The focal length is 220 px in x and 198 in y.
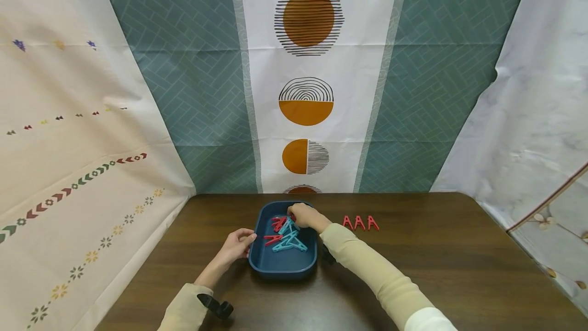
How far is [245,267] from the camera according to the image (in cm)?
55.4

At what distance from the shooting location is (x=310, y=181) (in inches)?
30.01

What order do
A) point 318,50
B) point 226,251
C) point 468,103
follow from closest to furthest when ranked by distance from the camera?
point 226,251
point 318,50
point 468,103

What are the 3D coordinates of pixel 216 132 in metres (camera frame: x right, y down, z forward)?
(-0.230, -0.108, 0.622)

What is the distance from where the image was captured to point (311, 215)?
0.546 meters

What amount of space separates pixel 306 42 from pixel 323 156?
0.345 m

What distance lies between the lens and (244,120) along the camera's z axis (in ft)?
1.991

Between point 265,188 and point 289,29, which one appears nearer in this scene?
point 289,29

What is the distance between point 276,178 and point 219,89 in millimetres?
359

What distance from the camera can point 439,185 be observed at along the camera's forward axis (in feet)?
2.404

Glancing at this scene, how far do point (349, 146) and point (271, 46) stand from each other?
0.363m

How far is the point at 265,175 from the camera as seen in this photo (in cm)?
75.5

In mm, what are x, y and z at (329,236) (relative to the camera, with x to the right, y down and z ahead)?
(71, 169, 467)

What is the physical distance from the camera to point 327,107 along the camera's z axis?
1.970 feet

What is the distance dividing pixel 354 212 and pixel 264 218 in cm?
29.9

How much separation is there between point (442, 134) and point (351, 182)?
0.313 m

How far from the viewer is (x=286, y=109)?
0.620 meters

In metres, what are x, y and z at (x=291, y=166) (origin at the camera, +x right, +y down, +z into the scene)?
(-0.020, 0.003, 0.722)

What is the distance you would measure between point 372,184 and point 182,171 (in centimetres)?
63.7

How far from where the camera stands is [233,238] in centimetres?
52.3

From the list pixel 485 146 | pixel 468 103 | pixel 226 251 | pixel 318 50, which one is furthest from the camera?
pixel 485 146

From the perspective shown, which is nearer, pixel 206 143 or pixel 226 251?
pixel 226 251

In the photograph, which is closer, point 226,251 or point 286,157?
point 226,251
